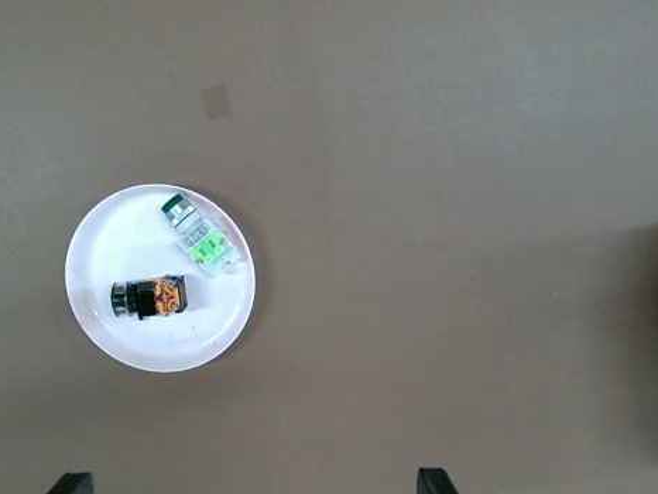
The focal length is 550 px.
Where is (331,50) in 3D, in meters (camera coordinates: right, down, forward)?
(0.001, -0.182, 0.517)

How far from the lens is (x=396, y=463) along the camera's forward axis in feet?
1.867

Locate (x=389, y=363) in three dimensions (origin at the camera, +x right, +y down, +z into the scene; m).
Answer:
(0.060, 0.119, 0.556)

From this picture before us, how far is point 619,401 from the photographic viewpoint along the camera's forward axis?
1.867 feet

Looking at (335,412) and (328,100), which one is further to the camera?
(335,412)

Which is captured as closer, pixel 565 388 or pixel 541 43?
pixel 541 43

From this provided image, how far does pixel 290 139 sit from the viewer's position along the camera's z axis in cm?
52.6

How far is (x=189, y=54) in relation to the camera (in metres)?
0.513

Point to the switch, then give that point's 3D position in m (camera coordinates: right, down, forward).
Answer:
(151, 298), at (-0.169, 0.049, 0.510)

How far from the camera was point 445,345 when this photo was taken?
1.823 ft

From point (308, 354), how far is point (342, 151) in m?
0.204

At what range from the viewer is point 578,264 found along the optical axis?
0.551 metres

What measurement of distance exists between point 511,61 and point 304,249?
0.853 feet

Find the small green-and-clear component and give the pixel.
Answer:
(201, 239)

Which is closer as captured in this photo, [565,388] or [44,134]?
[44,134]

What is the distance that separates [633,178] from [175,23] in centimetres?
45.6

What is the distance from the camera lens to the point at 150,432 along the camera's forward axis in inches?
21.89

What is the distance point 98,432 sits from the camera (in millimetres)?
555

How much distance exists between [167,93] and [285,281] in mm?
212
